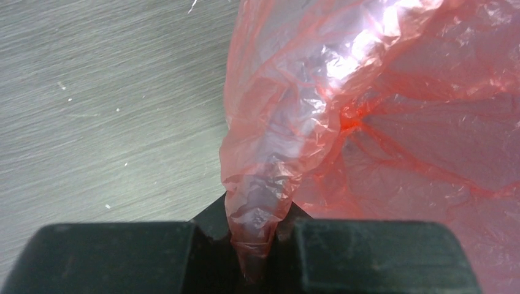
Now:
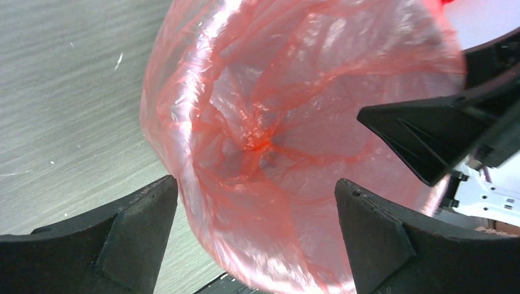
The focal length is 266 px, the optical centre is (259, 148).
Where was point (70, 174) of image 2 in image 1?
[133, 125]
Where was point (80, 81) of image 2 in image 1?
[151, 24]
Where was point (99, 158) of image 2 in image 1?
[161, 112]
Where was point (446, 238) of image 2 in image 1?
on the gripper
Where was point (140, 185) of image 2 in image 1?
[200, 147]
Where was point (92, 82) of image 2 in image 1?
[163, 26]
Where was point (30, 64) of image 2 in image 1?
[105, 0]
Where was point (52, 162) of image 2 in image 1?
[118, 109]
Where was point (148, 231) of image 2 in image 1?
on the gripper
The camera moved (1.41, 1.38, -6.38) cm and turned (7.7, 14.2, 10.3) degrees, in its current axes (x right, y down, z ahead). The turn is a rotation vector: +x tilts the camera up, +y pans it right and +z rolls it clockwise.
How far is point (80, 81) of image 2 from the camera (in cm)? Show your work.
Same point in image 1: (151, 24)
Lens distortion: small
Corrected for the turn = (151, 24) rotated by (-7.7, -14.2, -10.3) degrees = (52, 79)
Shift in x = 52 − 80 = -28 px
Pixels from centre = 52 − 259 = -207 px
Depth = (focal length × move right − pixels from centre × move ahead) / shift = (266 × 1.41 − (-207) × (-6.38)) / (-28) = (375.06 − 1320.66) / (-28) = -945.6 / (-28) = 33.8 cm
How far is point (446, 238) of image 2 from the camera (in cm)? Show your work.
Same point in image 1: it moves with the camera, so can't triangulate
Depth by eye ≈ 6.1 cm
